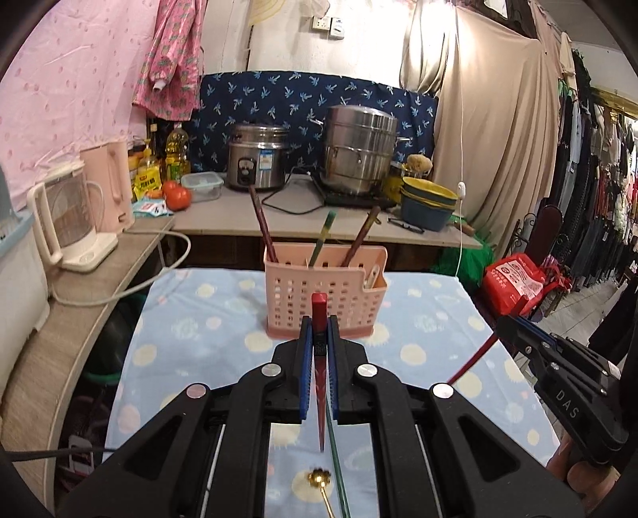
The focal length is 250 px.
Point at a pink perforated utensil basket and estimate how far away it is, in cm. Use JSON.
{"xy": [291, 283], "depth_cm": 33.2}
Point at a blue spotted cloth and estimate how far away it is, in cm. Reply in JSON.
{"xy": [286, 99], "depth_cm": 93.6}
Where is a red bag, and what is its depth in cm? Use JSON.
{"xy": [512, 277], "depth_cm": 86.5}
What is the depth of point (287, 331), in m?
0.381
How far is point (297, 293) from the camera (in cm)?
34.0
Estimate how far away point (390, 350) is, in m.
0.386
